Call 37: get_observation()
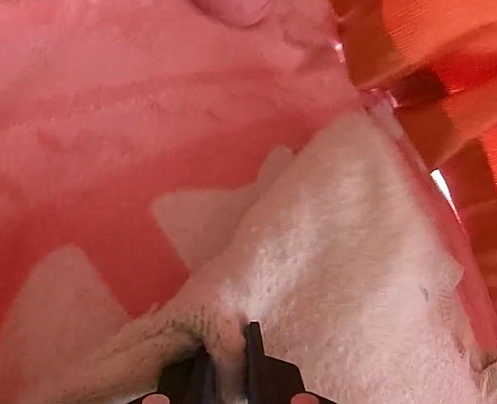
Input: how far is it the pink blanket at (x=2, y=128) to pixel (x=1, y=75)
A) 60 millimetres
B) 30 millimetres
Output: B) 30 millimetres
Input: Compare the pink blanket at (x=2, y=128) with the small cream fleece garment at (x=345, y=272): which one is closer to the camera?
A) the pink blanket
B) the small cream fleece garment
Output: A) the pink blanket
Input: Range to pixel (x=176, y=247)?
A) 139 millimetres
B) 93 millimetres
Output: A) 139 millimetres
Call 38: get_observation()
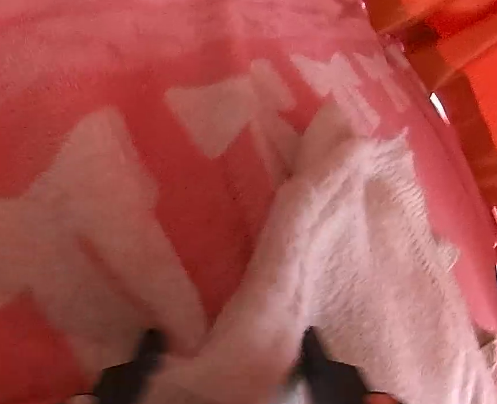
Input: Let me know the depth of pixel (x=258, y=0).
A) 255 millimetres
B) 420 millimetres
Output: A) 255 millimetres
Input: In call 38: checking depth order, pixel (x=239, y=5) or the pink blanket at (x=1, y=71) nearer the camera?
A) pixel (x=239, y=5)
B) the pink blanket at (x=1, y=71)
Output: B) the pink blanket at (x=1, y=71)
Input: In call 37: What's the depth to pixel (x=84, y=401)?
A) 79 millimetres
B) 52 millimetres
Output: A) 79 millimetres
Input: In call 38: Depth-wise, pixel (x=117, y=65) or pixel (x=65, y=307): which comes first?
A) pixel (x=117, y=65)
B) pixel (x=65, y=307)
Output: B) pixel (x=65, y=307)
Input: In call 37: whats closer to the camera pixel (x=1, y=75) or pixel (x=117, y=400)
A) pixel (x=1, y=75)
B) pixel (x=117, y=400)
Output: B) pixel (x=117, y=400)
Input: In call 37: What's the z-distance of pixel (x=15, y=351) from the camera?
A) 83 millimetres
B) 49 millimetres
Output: A) 83 millimetres
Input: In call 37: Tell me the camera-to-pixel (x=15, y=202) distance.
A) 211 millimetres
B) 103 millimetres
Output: B) 103 millimetres
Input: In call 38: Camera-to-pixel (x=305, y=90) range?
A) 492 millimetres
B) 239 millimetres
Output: B) 239 millimetres
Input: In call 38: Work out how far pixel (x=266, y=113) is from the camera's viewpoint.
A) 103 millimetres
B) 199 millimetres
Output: B) 199 millimetres
